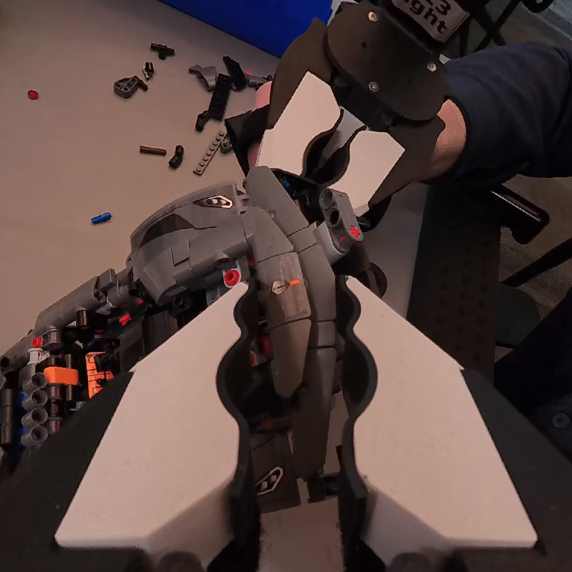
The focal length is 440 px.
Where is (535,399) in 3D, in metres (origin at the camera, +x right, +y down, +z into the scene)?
(0.245, 0.114, 0.417)

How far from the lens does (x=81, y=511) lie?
0.06 m

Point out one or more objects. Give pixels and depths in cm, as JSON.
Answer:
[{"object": "lego model", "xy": [171, 257], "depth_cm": 17.0}]

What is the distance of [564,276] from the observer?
1.77 metres

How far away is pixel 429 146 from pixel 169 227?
14.6 centimetres

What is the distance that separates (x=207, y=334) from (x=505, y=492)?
69mm

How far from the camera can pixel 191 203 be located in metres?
0.18

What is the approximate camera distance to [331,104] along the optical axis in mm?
230

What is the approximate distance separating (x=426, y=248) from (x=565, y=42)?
10.094 ft

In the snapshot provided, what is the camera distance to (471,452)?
0.236 ft

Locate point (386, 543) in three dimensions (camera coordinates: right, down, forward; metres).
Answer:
(0.016, 0.041, 0.065)

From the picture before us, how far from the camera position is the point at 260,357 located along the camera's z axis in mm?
147

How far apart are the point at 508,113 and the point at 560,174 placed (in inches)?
5.16

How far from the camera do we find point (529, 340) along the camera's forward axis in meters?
0.47

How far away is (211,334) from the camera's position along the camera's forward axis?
0.345ft
